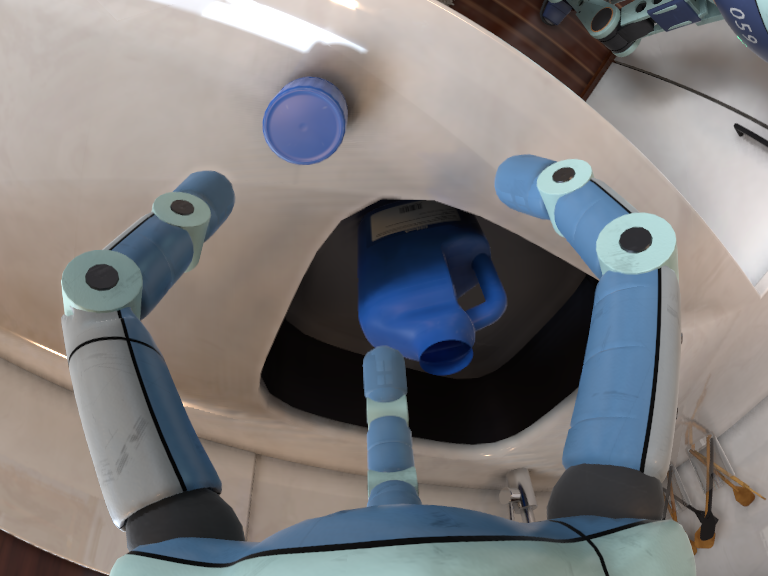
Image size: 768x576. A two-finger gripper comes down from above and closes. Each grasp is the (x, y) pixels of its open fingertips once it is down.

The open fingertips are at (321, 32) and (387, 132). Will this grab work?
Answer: No

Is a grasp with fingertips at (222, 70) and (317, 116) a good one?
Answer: No

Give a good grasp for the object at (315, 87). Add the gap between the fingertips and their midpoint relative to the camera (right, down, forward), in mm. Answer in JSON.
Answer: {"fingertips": [[260, 95], [356, 136]], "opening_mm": 78, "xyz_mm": [-55, -126, 266]}

